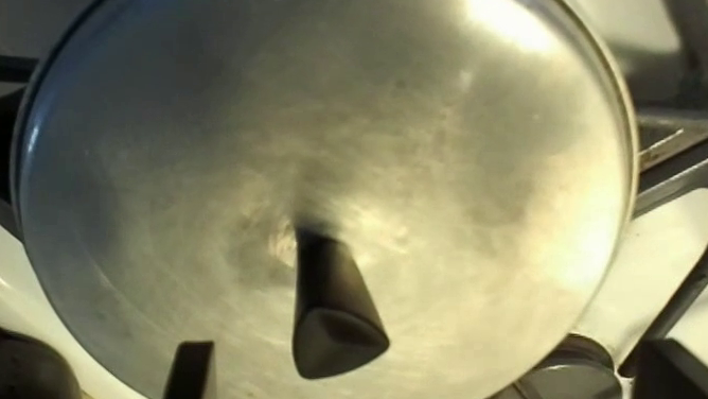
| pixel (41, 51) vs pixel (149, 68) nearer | pixel (149, 68) |
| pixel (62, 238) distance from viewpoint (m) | 0.189 |
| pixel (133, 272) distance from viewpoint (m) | 0.193 |
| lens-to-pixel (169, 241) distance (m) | 0.188 |
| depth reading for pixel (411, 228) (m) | 0.187 |
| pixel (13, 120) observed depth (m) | 0.197 |
